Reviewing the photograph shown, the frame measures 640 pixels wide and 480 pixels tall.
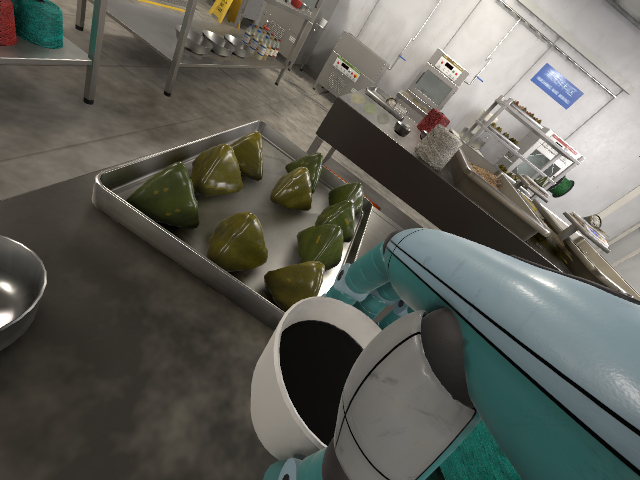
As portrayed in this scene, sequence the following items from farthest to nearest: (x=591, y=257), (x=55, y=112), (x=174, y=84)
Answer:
(x=174, y=84)
(x=591, y=257)
(x=55, y=112)

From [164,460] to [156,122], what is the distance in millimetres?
2091

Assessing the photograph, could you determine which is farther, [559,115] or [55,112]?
[559,115]

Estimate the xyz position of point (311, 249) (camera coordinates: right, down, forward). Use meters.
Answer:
(-0.012, 0.013, 0.427)

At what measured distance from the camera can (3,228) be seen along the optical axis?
0.853 ft

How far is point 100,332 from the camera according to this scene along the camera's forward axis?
247mm

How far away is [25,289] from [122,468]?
150mm

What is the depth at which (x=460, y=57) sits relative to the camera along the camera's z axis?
451.7cm

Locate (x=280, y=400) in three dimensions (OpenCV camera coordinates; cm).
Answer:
(-1.7, 7.0, 13.1)

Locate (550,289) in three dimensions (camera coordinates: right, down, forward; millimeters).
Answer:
(51, 11, 68)

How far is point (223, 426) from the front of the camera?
250mm

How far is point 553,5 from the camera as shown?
3985 millimetres

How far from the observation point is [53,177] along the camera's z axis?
123.7 centimetres

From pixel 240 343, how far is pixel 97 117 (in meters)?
1.880

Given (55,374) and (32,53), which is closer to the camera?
(55,374)

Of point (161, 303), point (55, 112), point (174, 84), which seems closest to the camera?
point (161, 303)

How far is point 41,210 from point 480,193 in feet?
5.083

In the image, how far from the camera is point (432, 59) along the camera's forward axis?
4134mm

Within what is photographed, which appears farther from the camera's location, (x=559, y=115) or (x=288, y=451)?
(x=559, y=115)

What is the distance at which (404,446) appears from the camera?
80 mm

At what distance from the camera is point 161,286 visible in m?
0.302

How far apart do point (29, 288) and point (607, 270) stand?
267.4 centimetres

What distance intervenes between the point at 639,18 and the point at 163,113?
561.9 centimetres
